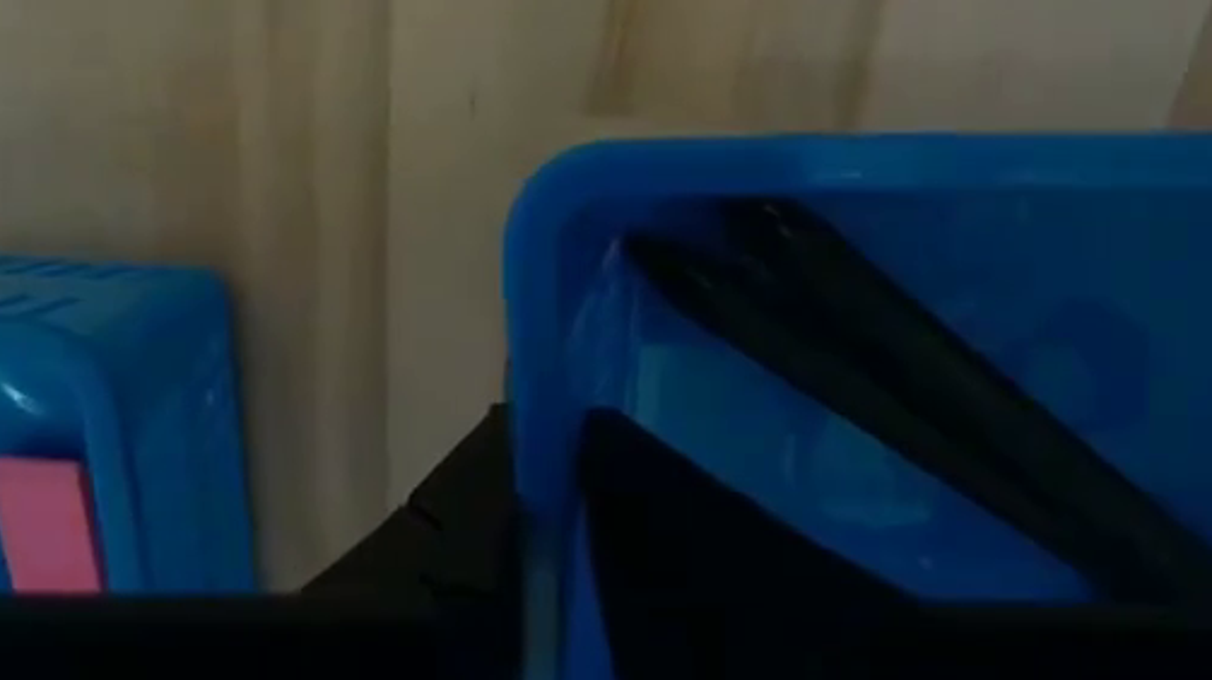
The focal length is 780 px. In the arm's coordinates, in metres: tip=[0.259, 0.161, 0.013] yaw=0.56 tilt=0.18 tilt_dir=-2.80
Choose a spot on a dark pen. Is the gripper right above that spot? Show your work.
Dark pen: at (931, 396)
Going straight down, the gripper lands at: (585, 383)
Offset right in the picture ≈ 0.054 m
Offset up in the picture ≈ 0.003 m
Picture right, in the arm's axes = (cos(yaw), sin(yaw)) = (cos(0.56), sin(0.56)) = (0.847, 0.531)
Picture up, in the arm's axes = (-sin(yaw), cos(yaw)) = (-0.531, 0.847)
Move = offset right · picture right + offset up · picture up = 0.054 · (0.847, 0.531) + 0.003 · (-0.531, 0.847) = (0.044, 0.031) m
Goal = tip + move = (0.259, 0.161) + (0.044, 0.031) = (0.303, 0.192) m
Length of the move = √(0.044² + 0.031²) = 0.054 m
Lined up (within 0.02 m)? 0.054 ≥ 0.02, so no
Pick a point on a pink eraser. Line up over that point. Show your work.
Pink eraser: at (42, 524)
Going straight down, the gripper lands at: (585, 383)
Offset right in the picture ≈ -0.101 m
Offset up in the picture ≈ -0.031 m
Picture right, in the arm's axes = (cos(yaw), sin(yaw)) = (cos(0.56), sin(0.56)) = (0.847, 0.531)
Picture up, in the arm's axes = (-sin(yaw), cos(yaw)) = (-0.531, 0.847)
Move = offset right · picture right + offset up · picture up = -0.101 · (0.847, 0.531) + (-0.031) · (-0.531, 0.847) = (-0.069, -0.080) m
Goal = tip + move = (0.259, 0.161) + (-0.069, -0.080) = (0.190, 0.081) m
Length of the move = √((-0.069)² + (-0.080)²) = 0.106 m
Lined up before the move (within 0.02 m)? 0.106 ≥ 0.02, so no
